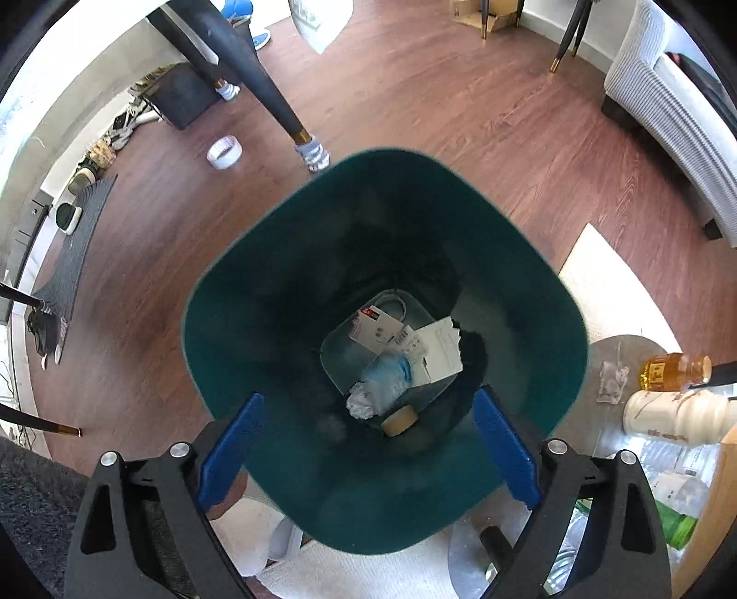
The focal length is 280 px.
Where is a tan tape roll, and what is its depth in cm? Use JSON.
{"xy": [400, 422], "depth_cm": 36.5}
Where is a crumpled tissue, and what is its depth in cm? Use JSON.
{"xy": [361, 403], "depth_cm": 34.2}
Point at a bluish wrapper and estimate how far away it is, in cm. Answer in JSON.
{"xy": [389, 376], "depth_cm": 35.7}
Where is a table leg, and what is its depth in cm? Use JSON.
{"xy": [271, 106], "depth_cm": 34.5}
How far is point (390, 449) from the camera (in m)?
0.302
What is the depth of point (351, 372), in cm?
41.8
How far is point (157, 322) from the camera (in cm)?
48.9
